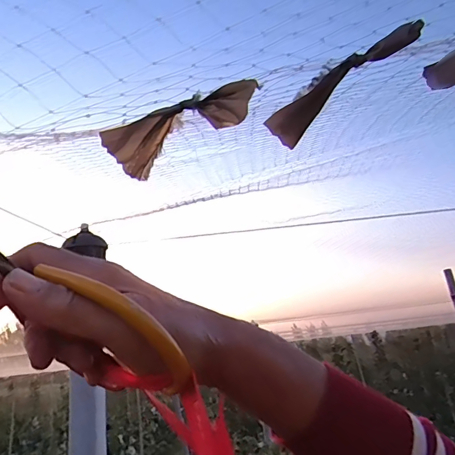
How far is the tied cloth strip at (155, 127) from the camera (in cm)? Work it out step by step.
Edge pixels: (102, 146), (257, 85)
Physical span ≈ 10.6 cm
Apparent span = √((257 − 102)² + (146 − 85)²) = 167 px
Focal length ≈ 400 px
Depth = focal length × physical span / apparent span = 400 × 10.6 / 167 = 25.4 cm
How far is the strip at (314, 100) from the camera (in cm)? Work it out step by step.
Edge pixels: (280, 141), (420, 19)
Physical span ≈ 12.8 cm
Apparent span = √((420 − 280)² + (141 − 19)²) = 186 px
Depth = focal length × physical span / apparent span = 400 × 12.8 / 186 = 27.5 cm
